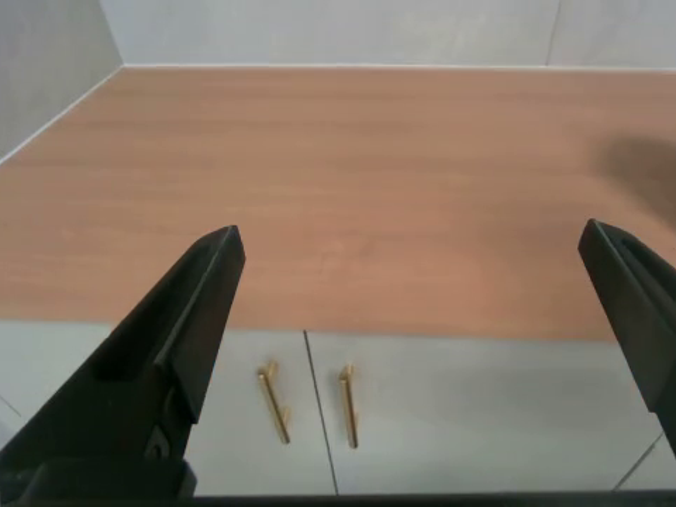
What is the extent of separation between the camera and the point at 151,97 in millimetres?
758

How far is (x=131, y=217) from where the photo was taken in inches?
20.60

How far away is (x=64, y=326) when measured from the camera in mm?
424

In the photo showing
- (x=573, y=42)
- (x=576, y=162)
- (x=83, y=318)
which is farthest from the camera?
(x=573, y=42)

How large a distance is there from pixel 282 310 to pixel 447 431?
0.849ft

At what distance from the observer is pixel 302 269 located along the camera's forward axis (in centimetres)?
44.2

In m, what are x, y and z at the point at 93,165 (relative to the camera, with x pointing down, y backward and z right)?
(-0.112, -0.615, -0.311)

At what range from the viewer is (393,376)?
0.434m

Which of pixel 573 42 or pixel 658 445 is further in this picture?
pixel 573 42

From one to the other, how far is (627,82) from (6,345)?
92.1 cm

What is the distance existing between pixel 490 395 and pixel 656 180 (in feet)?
1.078

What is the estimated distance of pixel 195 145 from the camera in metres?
0.635

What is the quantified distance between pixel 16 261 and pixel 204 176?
0.685ft

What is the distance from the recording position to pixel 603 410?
17.78 inches

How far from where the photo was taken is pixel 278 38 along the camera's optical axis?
805 mm

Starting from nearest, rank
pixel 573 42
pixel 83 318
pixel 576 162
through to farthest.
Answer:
pixel 83 318, pixel 576 162, pixel 573 42

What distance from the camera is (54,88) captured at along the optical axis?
2.404 feet

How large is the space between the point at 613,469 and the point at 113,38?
1047 mm

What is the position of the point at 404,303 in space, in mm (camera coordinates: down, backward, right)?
(44, -402, 59)

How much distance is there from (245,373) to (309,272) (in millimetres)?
118

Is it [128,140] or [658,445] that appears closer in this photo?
[658,445]

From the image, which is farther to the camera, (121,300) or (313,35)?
(313,35)

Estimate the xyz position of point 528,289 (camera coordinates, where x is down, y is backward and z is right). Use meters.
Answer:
(0.032, -0.403, 0.172)
